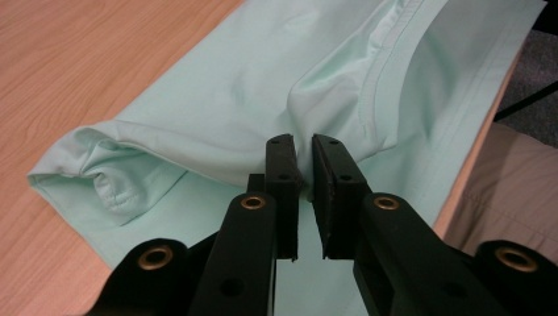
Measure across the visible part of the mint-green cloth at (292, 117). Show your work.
Real span ≈ 31.3 cm
Endpoints: (49, 150), (498, 90)
Span in the image = sqrt((498 - 49)^2 + (150 - 90)^2) = 453 px
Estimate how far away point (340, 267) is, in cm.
15.5
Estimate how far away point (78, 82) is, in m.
0.23
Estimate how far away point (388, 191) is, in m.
0.17
